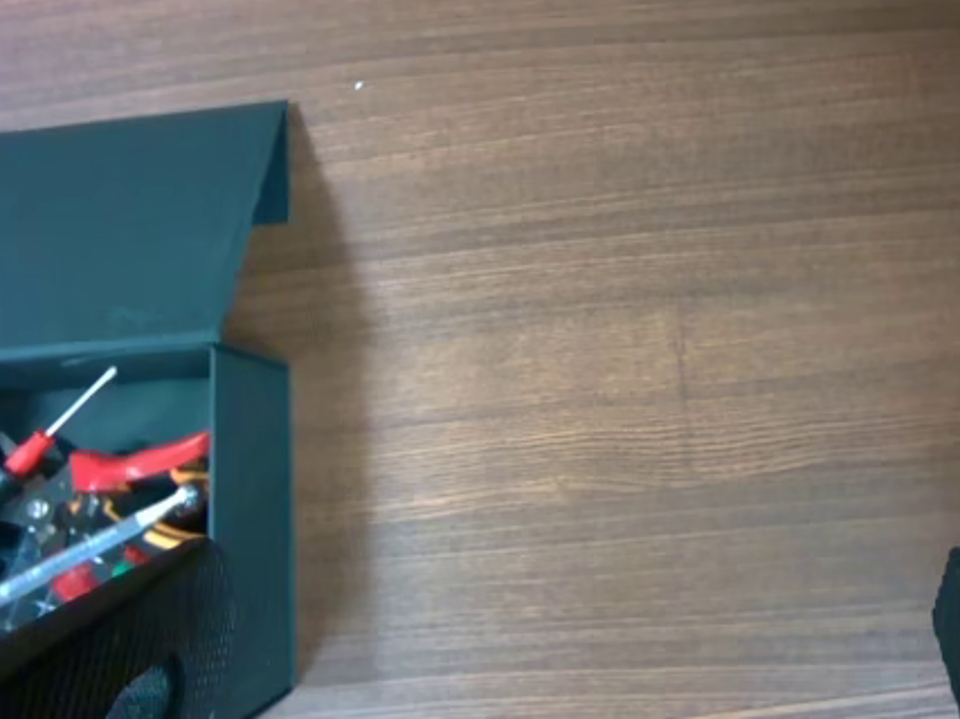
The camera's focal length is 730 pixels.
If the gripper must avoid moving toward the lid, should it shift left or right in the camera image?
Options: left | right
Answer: right
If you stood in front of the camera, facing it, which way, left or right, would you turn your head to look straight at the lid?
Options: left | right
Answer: right
